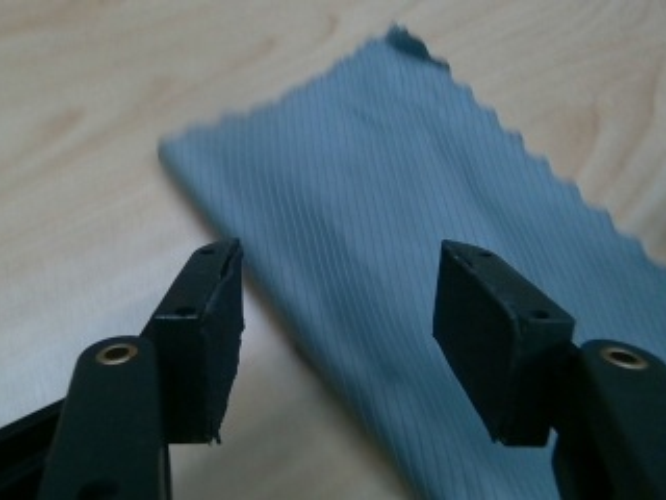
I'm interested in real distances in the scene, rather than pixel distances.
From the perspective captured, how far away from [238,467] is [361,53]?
165 mm

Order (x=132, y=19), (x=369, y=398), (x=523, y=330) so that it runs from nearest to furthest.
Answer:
(x=523, y=330) → (x=369, y=398) → (x=132, y=19)

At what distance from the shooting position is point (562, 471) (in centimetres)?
6.9

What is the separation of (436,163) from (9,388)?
152mm

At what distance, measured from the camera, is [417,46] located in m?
0.20

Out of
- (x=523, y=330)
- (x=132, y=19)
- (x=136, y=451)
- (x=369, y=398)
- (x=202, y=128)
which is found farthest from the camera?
(x=132, y=19)

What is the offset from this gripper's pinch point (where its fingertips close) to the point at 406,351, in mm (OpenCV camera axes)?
(21, 22, 19)

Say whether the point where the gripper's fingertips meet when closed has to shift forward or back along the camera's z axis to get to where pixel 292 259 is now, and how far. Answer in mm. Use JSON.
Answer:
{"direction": "forward", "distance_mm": 28}

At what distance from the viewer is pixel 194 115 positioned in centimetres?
16.4

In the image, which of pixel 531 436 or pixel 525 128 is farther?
pixel 525 128

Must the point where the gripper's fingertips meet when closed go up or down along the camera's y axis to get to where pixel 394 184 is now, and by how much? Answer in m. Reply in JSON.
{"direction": "up", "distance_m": 0.031}

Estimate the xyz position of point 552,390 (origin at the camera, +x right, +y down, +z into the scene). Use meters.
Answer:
(0.034, 0.022, 0.074)

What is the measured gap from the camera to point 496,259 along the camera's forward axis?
3.62 inches

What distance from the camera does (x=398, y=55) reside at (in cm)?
19.6

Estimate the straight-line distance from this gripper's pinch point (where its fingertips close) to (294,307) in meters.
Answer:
0.03

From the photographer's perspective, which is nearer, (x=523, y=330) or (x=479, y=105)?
(x=523, y=330)

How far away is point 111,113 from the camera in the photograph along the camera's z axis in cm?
15.8

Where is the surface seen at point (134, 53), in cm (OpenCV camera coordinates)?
(-8.0, -7.9, 17.4)

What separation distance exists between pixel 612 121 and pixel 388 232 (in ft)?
0.39

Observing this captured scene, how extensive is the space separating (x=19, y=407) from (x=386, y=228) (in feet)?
0.39

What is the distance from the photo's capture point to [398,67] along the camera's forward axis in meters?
0.19

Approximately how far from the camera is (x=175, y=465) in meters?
0.11

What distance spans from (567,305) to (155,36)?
7.24 inches

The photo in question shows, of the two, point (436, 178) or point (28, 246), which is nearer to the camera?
point (28, 246)

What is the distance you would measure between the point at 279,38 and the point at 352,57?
0.03 metres

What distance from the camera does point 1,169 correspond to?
140 mm

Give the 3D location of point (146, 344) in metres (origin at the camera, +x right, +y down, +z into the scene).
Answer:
(-0.029, 0.015, 0.068)
